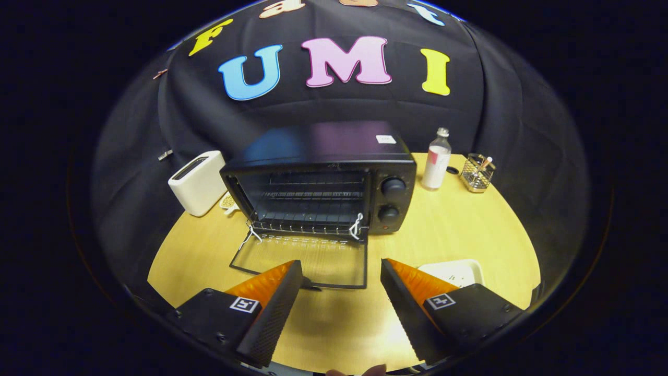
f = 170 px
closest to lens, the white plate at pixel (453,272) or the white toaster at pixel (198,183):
white plate
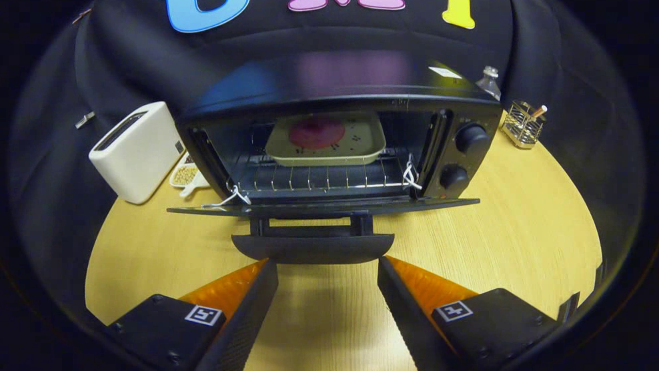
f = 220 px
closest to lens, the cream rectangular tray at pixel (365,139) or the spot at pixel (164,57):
cream rectangular tray at pixel (365,139)
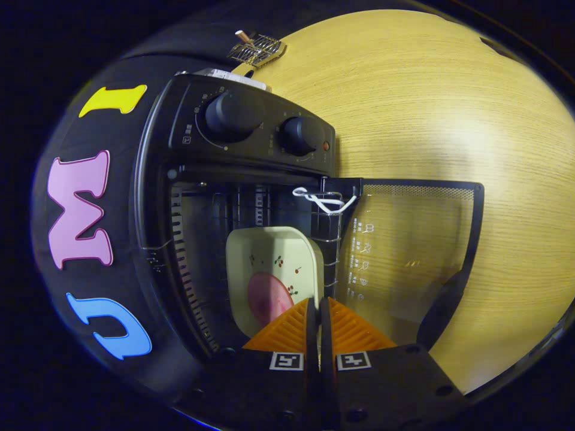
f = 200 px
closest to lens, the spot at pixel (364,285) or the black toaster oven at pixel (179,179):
black toaster oven at pixel (179,179)
